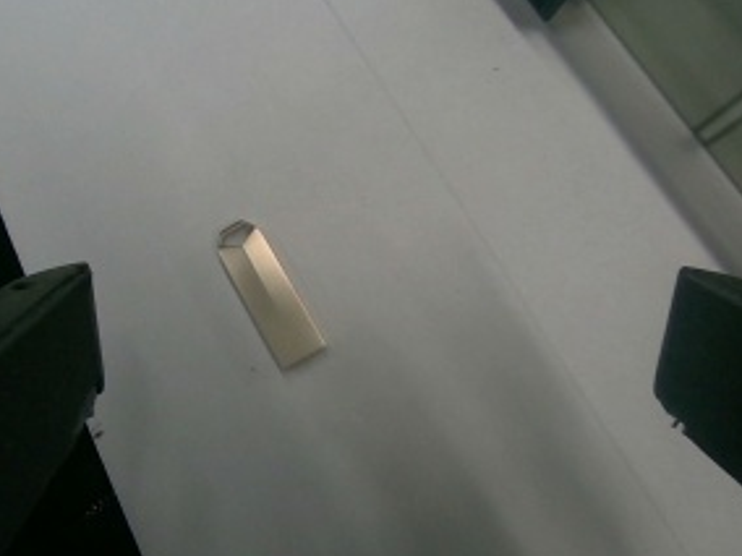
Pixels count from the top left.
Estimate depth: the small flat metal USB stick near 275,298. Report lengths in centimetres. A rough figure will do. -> 14 cm, roughly.
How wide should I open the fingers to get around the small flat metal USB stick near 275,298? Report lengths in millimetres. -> Around 13 mm across.
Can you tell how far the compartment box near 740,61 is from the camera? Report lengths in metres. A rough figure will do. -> That's 0.11 m.
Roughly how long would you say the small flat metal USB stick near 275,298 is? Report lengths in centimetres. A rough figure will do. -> 4 cm.
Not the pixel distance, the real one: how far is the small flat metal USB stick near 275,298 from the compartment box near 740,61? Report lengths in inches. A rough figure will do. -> About 4 in.
